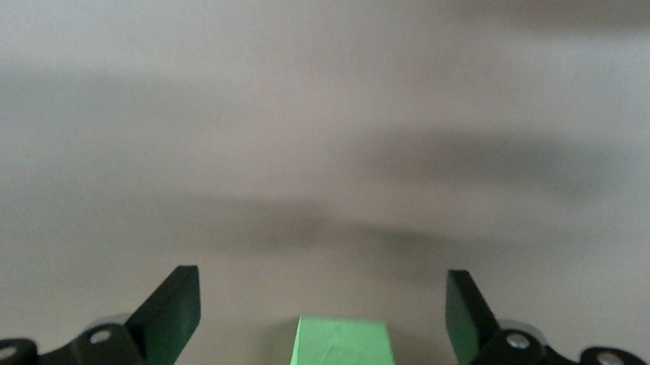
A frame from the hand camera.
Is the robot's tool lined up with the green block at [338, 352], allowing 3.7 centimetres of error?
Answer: No.
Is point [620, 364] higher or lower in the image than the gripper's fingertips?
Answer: Lower.
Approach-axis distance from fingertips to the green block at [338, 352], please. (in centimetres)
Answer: 8
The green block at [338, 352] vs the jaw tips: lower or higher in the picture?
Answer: Lower.
